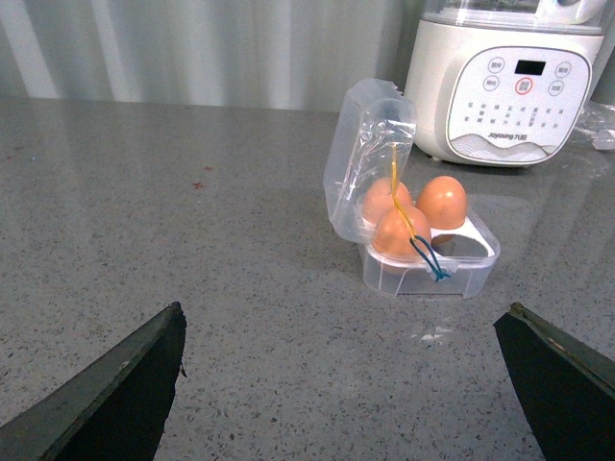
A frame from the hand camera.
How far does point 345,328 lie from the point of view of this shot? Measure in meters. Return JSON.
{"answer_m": 0.249}
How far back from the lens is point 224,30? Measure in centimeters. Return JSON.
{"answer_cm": 65.5}
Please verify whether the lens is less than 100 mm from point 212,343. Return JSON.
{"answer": false}
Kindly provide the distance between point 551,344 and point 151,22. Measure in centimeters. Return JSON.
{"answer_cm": 75.6}
